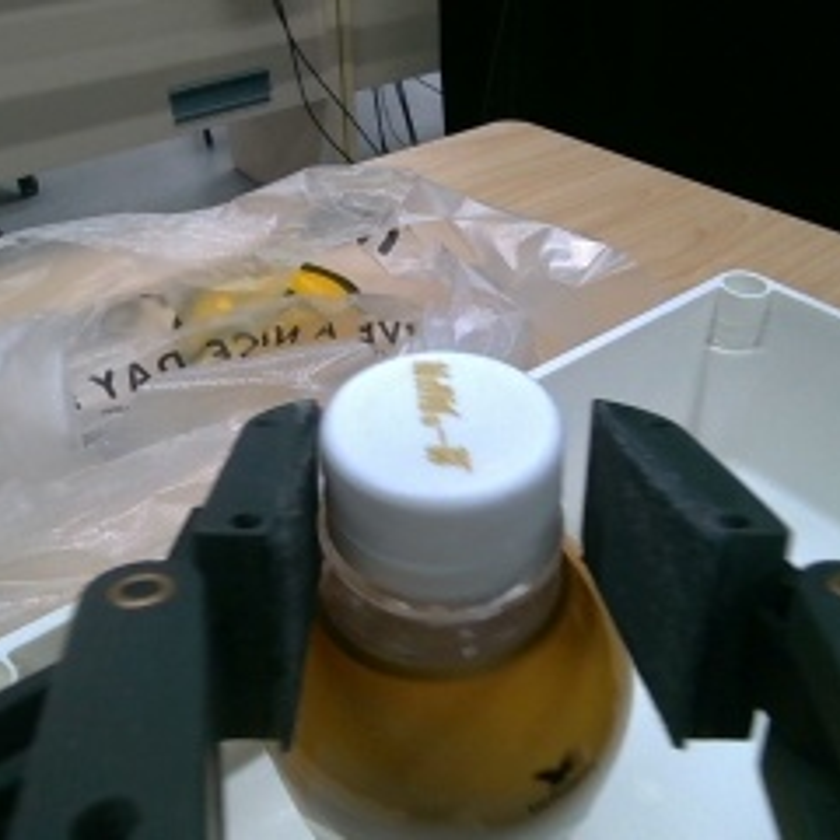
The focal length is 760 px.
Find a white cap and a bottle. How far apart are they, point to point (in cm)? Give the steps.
White cap: pixel (439, 432), depth ≈ 7.6 cm
Bottle: pixel (470, 670), depth ≈ 8.2 cm
Offset in the image plane ≈ 2.6 cm
Depth offset = 8.2 − 7.6 = 0.6 cm
Total distance = √(offset in the image plane² + depth offset²) = √(2.6² + 0.6²) = 2.7 cm
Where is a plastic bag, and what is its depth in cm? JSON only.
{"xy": [26, 383], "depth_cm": 28.1}
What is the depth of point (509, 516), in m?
0.07
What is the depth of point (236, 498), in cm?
7.6
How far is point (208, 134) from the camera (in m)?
2.35
